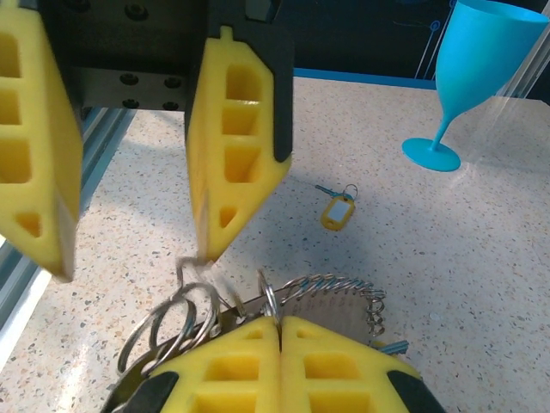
Is the yellow tag less than 10cm away from the gripper tips or not?
Answer: No
How far ahead of your fingertips is the blue goblet, counting only the way the gripper faces?
Answer: 27.3cm
In the end effector's frame, what's the up/down move from the current aim to the blue goblet?
Answer: 8.0cm up
left or right to line up w/ the blue goblet?
Answer: Right
